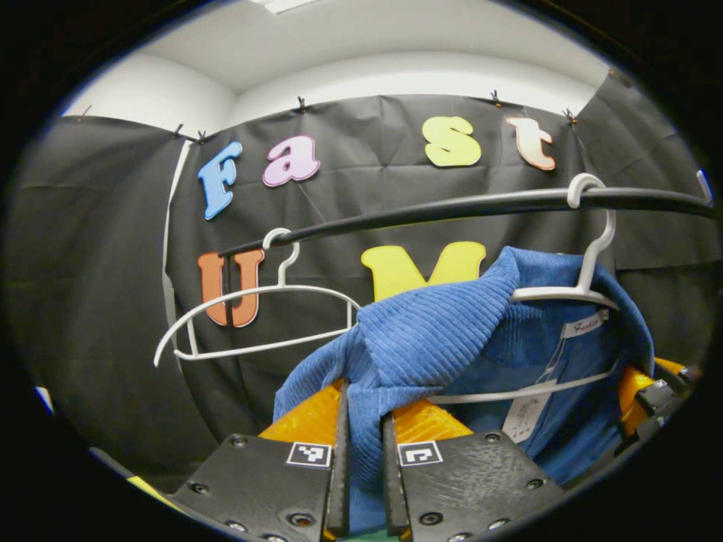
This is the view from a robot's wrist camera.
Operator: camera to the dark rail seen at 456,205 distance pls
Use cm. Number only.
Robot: 16.1
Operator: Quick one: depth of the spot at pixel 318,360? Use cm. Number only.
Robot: 13.0
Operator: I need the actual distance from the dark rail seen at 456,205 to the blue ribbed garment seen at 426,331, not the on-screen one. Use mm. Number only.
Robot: 109
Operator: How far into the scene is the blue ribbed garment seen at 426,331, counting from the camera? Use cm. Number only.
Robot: 10.8
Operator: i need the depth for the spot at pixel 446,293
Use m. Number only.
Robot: 0.124
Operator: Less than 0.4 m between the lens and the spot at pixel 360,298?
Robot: no
